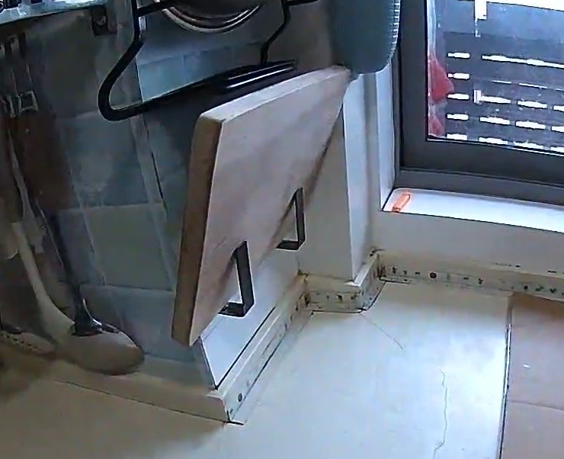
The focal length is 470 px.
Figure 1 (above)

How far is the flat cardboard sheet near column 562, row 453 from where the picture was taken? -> 0.391 m
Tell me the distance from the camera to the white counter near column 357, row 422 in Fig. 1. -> 0.497 m
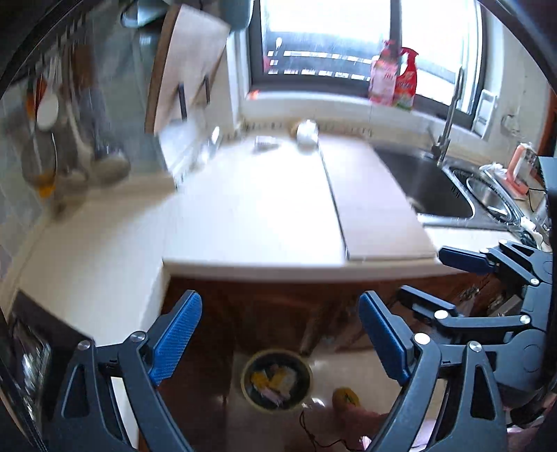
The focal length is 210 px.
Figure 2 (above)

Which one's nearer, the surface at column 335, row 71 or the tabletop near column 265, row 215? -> the tabletop near column 265, row 215
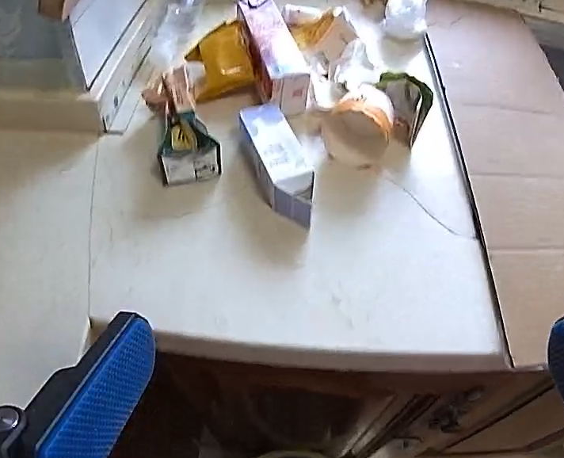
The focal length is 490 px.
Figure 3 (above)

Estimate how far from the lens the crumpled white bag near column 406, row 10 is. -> 0.501 m
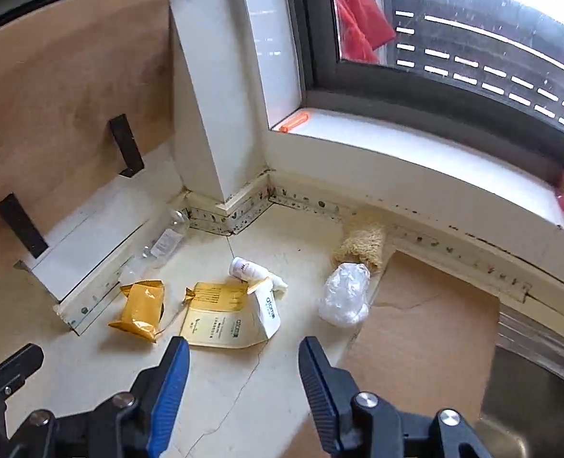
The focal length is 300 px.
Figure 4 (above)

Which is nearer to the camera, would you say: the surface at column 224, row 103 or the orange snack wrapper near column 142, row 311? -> the orange snack wrapper near column 142, row 311
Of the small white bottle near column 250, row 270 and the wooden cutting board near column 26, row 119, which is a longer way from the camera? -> the small white bottle
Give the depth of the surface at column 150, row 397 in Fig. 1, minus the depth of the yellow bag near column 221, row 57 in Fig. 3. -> 0.122 m
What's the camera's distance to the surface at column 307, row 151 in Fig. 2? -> 0.527 m
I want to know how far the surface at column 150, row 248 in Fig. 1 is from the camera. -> 0.460 m
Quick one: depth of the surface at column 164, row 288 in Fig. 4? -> 0.333 m
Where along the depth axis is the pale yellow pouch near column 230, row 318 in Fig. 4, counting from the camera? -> 0.318 m
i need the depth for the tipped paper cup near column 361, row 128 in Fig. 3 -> 0.389 m
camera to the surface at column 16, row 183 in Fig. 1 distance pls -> 0.449 m
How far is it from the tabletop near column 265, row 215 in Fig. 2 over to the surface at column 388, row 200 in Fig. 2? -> 0.236 m
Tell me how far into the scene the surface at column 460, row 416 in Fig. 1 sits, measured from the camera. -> 0.477 m
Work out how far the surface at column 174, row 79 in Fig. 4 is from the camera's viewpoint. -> 0.303 m
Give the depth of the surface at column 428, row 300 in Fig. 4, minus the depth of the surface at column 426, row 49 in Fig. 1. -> -0.450 m
